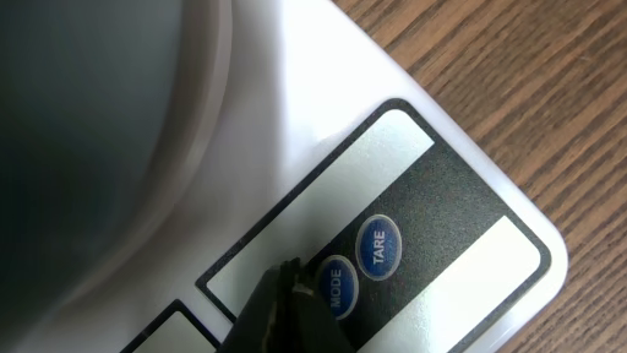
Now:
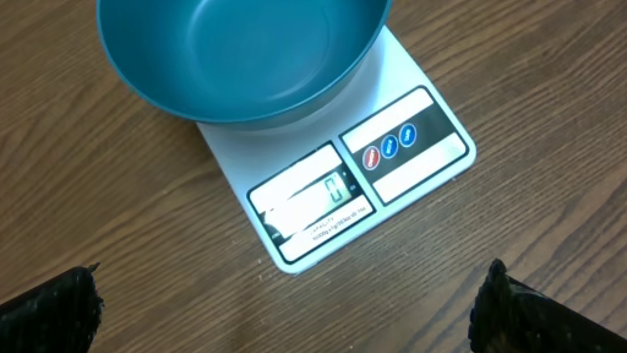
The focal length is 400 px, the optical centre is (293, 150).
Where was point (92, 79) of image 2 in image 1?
out of view
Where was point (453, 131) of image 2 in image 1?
[501, 215]
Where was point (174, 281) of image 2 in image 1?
out of view
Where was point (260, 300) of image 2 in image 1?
out of view
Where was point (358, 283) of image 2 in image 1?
out of view
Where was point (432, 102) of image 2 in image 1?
[431, 142]
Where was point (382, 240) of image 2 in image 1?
out of view
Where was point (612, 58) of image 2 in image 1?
out of view
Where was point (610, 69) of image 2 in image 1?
out of view
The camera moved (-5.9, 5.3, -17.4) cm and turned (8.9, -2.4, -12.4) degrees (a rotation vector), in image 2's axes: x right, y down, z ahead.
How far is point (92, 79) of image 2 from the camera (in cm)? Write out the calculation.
In image 1: out of view, so can't triangulate
Estimated depth ~ 33.5 cm
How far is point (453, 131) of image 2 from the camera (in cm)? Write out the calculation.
In image 1: (501, 215)
Lens distortion: small
Corrected for the turn = (501, 215) rotated by (-8.9, 2.4, 12.4) degrees = (506, 332)
Shift in y = 332 - 131 = 201 px
Pixels from centre = 332 - 150 = 182 px
Depth = (focal length * move down - pixels from centre * move ahead) / shift = (400 * 5.3 - 182 * (-17.4)) / 201 = (2120 - (-3166.8)) / 201 = 5286.8 / 201 = 26.3 cm
